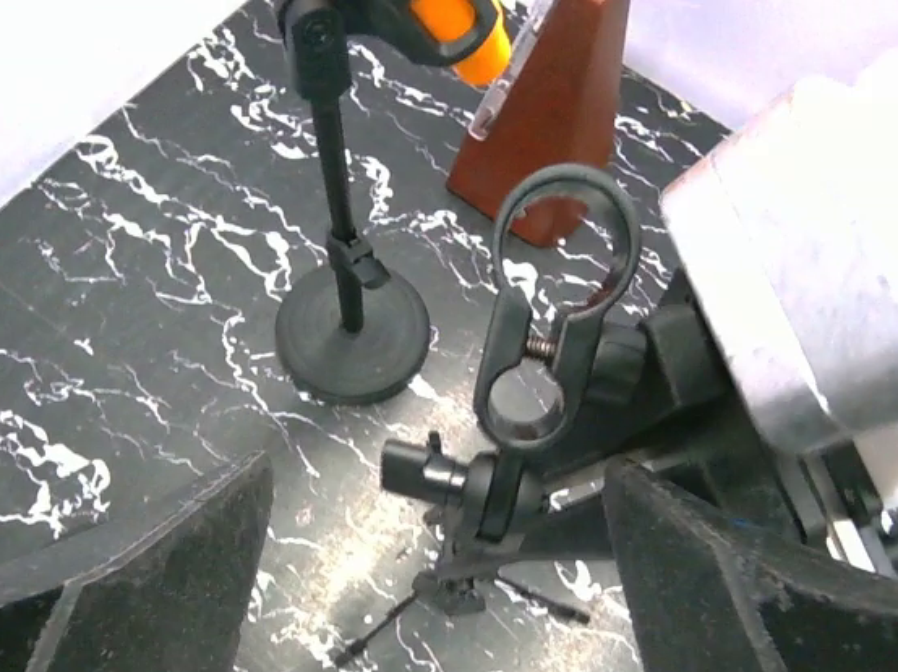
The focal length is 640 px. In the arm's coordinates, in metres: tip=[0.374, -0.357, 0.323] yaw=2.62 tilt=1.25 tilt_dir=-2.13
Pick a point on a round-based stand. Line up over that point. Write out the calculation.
Round-based stand: at (352, 332)
Going straight down, the gripper lands at: (388, 582)
Gap right in the image ~ -0.034 m
Gap up in the image ~ 0.173 m
Image right, in the arm's axes = (cos(yaw), sin(yaw)) = (cos(2.62), sin(2.62)) = (-0.867, 0.498)
Image up, in the arm's axes = (-sin(yaw), cos(yaw)) = (-0.498, -0.867)
Move = gap right * image right + gap up * image up = -0.034 * (-0.867, 0.498) + 0.173 * (-0.498, -0.867) = (-0.057, -0.167) m
Target = tip + move = (0.374, -0.357) + (-0.057, -0.167) = (0.317, -0.524) m
Length of the move = sqrt((-0.057)**2 + (-0.167)**2) = 0.176 m
Lined up already (within 0.02 m)? 0.176 >= 0.02, so no
